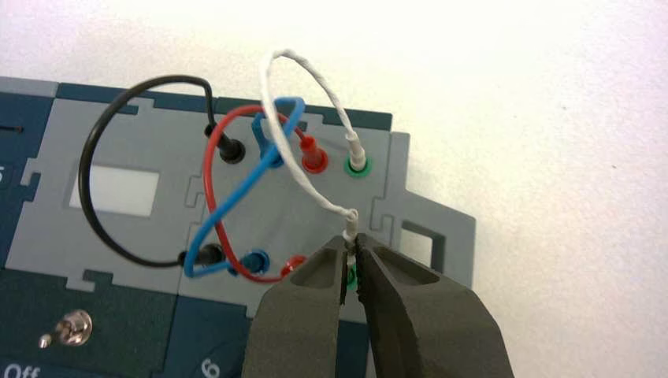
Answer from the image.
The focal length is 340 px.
Q1. Camera-to-spot at 40,34 range, in centimetres? Number only.
A1. 30.7

Q2. Estimate how far from the lens the spot at 399,128 is. (in centimetres) Number only.
A2. 26.6

Q3. Is the camera closer to the spot at 199,209 than to the spot at 542,42? Yes or no?
A3. yes

Q4. Distance of the spot at 615,41 from the lens, in centimetres? Number only.
A4. 26.3

Q5. At what distance from the camera does the spot at 539,72 appear, in centimetres? Number only.
A5. 26.4

Q6. How far into the scene is the spot at 575,77, counting from the camera, in centimetres? Number only.
A6. 26.1

